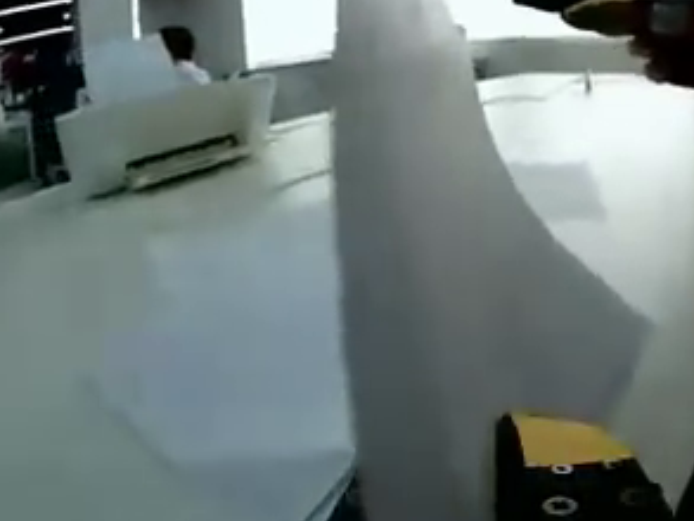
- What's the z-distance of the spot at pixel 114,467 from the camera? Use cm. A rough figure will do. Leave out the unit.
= 22
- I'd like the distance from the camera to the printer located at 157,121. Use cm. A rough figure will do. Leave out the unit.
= 83
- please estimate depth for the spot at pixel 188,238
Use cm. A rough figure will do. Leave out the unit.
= 52
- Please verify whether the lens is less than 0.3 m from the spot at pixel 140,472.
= Yes.
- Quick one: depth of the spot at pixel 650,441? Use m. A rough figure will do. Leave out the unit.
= 0.18
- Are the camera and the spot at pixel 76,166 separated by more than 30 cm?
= Yes.
